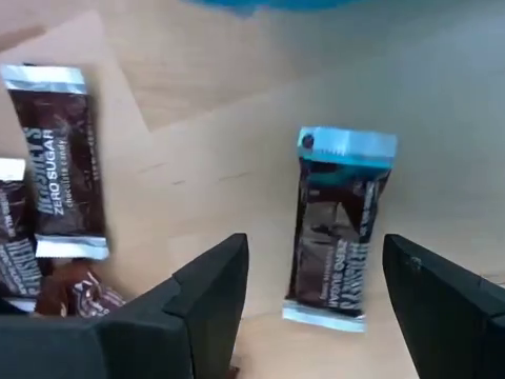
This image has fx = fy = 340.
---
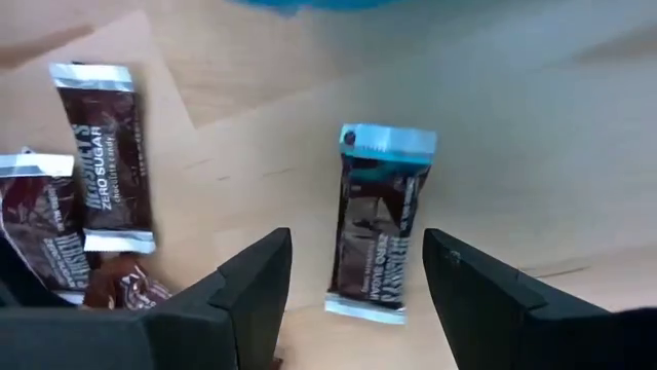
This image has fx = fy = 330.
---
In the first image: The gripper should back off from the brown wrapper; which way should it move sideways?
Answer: right
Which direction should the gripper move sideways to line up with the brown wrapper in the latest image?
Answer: left
